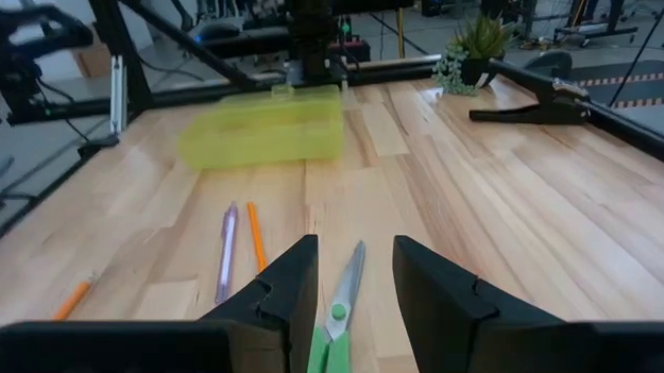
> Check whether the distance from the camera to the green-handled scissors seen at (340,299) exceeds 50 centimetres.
Nope.
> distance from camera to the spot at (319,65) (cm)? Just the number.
67.7
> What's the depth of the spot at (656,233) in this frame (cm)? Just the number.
29.8
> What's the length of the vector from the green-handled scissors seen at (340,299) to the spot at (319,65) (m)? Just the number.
0.530
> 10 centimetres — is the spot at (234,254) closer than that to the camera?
Nope.
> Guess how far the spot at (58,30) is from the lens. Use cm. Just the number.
68.5
